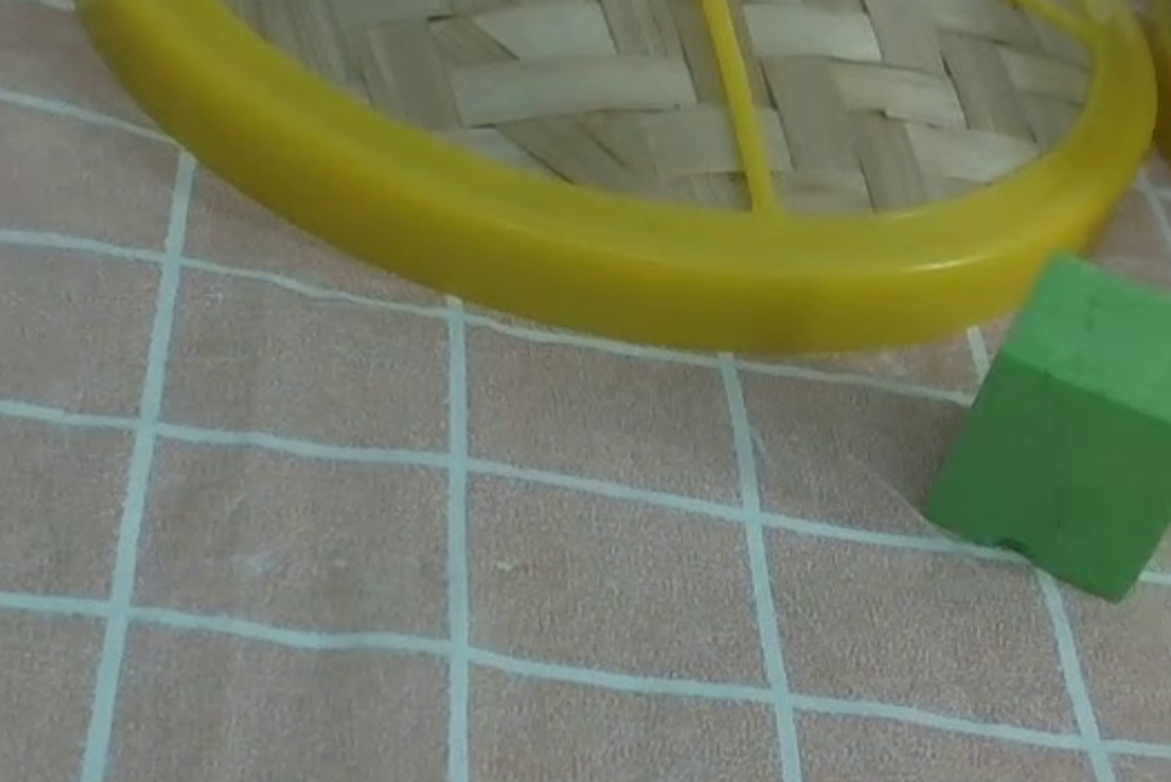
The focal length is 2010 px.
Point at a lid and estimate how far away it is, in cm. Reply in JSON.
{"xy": [620, 223], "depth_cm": 34.0}
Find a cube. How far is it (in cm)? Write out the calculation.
Location: (1087, 431)
Opposite edges: (1026, 558), (1158, 293)
Span in pixels = √((1158 − 1026)² + (558 − 293)²) = 296 px
Actual span ≈ 4.6 cm
Depth = focal length × actual span / span in pixels = 2010 × 4.6 / 296 = 31.2 cm
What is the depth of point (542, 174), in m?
0.34
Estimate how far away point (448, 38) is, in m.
0.36
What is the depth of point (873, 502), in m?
0.33
